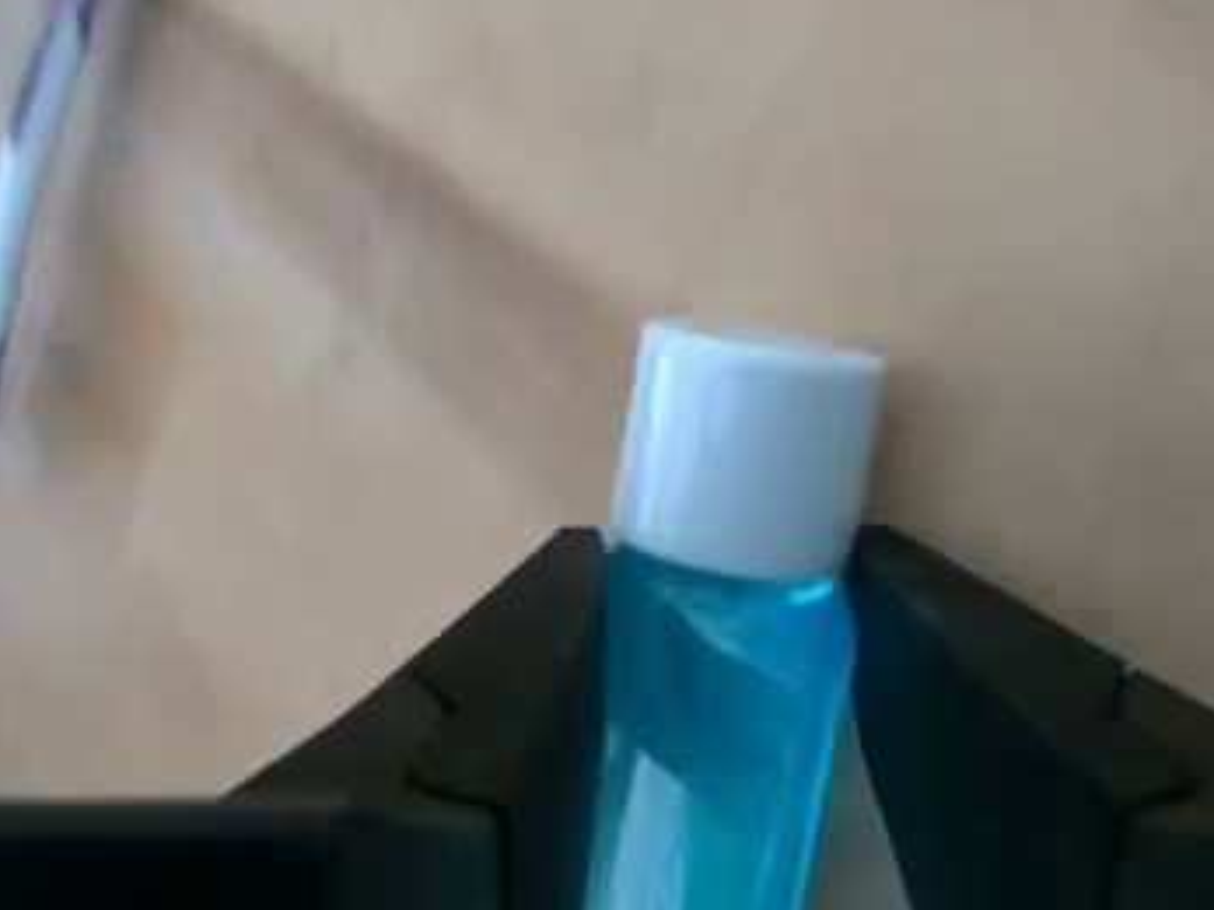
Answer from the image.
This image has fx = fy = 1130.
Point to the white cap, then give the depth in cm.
(x=750, y=439), 10.1 cm
